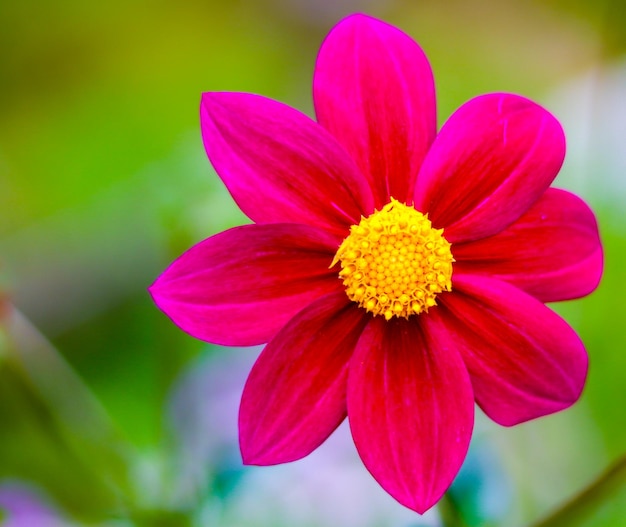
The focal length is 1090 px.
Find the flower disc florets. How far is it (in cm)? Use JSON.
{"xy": [395, 262], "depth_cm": 16.1}
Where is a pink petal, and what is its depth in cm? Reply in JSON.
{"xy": [410, 411], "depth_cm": 16.5}
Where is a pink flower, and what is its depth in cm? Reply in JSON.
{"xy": [387, 263], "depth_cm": 16.1}
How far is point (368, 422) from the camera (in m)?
0.16
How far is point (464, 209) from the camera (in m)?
0.17
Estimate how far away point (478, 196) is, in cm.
16.5
